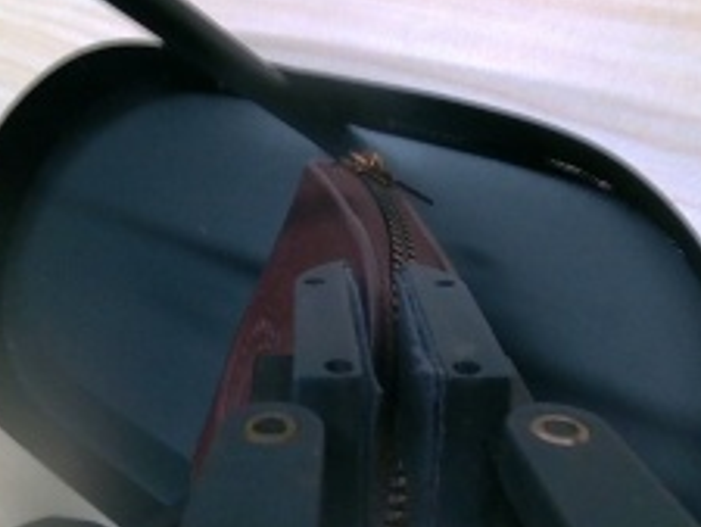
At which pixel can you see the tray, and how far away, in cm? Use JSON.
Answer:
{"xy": [671, 238], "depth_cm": 17.7}

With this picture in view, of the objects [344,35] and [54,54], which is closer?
[344,35]

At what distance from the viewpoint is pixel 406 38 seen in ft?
0.774

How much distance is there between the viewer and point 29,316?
28.7 cm

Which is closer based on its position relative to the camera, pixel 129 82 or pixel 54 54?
pixel 129 82

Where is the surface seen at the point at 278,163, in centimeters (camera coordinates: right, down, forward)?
(-2.6, -3.6, 24.3)

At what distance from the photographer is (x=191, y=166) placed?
26.3cm

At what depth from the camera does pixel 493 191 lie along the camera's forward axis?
0.665ft

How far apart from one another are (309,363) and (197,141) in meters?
0.199

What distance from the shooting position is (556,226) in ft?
0.630

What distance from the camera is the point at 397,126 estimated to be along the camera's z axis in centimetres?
22.0

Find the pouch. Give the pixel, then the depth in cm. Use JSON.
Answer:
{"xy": [278, 272], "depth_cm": 16.0}

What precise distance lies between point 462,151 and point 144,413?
0.146 m

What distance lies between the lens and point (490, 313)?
19.5 cm

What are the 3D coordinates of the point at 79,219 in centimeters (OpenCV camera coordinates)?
(-11.7, -1.9, 28.6)

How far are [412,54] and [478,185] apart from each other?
58 mm

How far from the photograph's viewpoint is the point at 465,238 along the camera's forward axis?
203 mm

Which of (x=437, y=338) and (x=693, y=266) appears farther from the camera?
(x=693, y=266)

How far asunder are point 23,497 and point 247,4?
218 millimetres
